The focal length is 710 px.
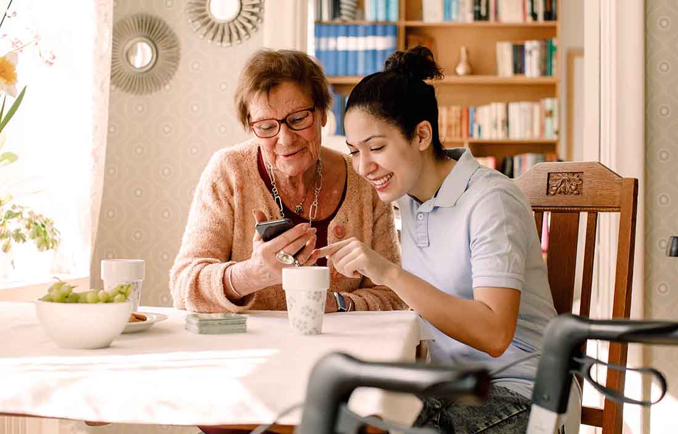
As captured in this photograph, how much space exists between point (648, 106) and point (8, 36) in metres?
2.46

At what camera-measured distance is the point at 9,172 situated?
8.76 ft

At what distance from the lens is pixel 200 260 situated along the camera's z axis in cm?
174

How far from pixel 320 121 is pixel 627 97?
1540 mm

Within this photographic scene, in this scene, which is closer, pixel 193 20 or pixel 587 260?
pixel 587 260

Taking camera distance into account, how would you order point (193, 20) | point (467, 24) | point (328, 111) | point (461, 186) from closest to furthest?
point (461, 186)
point (328, 111)
point (193, 20)
point (467, 24)

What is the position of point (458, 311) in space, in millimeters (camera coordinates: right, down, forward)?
(231, 181, 1368)

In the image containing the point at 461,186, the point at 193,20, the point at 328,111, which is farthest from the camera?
the point at 193,20

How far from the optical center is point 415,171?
1655 mm

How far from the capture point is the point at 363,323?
1.45m

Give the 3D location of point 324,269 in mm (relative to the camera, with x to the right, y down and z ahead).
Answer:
(-26, 95, 1279)

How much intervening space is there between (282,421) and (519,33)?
5.38m

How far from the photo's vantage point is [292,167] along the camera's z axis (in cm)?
189

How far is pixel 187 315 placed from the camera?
55.7 inches

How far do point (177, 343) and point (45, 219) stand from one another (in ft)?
5.16

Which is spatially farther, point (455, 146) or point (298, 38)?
point (455, 146)

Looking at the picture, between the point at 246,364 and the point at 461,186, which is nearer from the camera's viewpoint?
the point at 246,364

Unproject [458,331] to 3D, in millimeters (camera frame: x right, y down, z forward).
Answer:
(231, 223, 1380)

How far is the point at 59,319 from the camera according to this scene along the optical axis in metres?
1.11

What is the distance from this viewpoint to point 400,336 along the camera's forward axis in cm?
129

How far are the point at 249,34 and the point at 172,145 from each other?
2.10 ft

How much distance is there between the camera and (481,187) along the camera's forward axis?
1.54 metres

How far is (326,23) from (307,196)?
3.72 m
